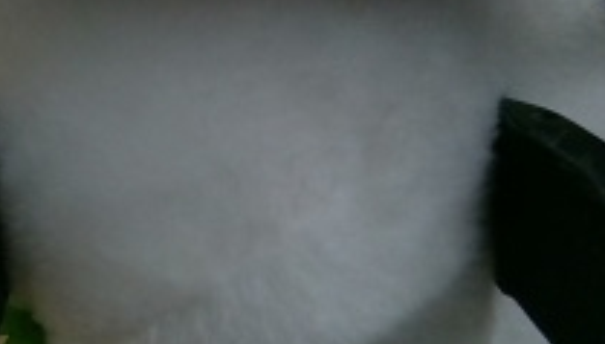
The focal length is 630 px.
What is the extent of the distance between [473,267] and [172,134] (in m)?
0.04

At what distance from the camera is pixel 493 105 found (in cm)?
9.6

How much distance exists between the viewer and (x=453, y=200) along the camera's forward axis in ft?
0.30

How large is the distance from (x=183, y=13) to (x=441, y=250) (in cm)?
4.6

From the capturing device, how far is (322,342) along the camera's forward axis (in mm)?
82

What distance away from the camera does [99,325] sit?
8.3 centimetres

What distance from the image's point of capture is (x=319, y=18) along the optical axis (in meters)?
0.08

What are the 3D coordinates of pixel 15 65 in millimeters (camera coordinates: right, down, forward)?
(-39, -15, 80)

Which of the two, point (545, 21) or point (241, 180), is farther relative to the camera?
point (545, 21)

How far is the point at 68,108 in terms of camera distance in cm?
7.8

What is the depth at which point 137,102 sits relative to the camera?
0.254 feet

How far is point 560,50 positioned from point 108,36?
0.07 m

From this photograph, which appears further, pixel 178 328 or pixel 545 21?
pixel 545 21

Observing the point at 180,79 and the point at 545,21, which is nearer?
the point at 180,79

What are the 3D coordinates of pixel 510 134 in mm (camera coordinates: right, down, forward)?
(28, -5, 92)

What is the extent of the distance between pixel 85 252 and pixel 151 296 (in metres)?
0.01

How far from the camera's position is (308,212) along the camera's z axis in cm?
8.1

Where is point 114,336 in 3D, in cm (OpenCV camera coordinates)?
(-2.5, 2.2, 8.3)

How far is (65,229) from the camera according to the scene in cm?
8.0
